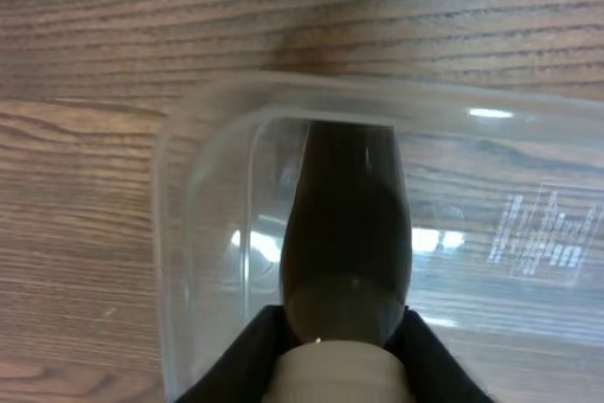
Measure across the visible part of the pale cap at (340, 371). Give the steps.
Real size ≈ 2.4 cm
Edge pixels: (275, 371), (404, 371)
Size in pixels = 404 − 275 = 129 px
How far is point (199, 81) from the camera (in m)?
0.158
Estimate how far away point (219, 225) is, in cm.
18.2
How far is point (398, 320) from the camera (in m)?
0.083
